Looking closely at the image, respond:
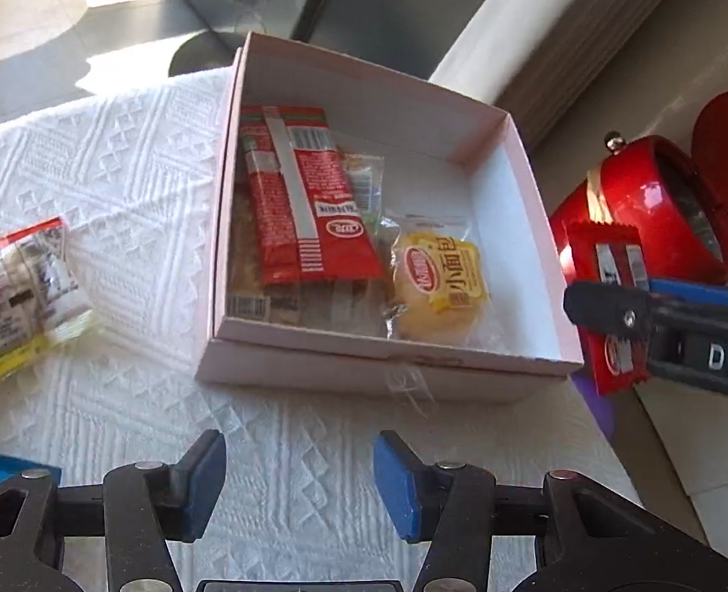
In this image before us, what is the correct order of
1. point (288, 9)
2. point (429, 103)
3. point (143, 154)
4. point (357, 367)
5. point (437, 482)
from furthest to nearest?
point (288, 9), point (429, 103), point (143, 154), point (357, 367), point (437, 482)

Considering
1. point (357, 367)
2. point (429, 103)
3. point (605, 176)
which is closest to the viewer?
point (357, 367)

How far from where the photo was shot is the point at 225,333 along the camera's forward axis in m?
0.20

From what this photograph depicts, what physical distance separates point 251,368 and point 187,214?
10.9 centimetres

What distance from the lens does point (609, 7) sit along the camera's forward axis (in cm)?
53.6

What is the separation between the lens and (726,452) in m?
1.00

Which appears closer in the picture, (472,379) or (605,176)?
(472,379)

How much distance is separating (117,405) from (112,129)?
17.9 centimetres

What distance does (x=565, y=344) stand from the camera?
280mm

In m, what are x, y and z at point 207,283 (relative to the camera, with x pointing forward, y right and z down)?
(0.244, -0.076, -0.006)

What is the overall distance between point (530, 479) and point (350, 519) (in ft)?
0.42

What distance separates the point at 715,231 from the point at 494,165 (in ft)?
1.86

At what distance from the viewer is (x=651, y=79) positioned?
78.5cm

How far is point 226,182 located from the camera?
0.733ft

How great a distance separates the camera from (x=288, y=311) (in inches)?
10.09

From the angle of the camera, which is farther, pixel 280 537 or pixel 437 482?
pixel 280 537

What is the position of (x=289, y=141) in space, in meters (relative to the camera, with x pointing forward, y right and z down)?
(0.305, -0.044, -0.095)

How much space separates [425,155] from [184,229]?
20.4 cm

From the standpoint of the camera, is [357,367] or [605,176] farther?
[605,176]

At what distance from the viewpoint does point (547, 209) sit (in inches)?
38.96

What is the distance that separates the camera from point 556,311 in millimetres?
293

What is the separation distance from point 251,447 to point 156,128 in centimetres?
20.9

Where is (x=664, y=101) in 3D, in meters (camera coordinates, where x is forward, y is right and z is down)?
(0.782, 0.562, -0.355)
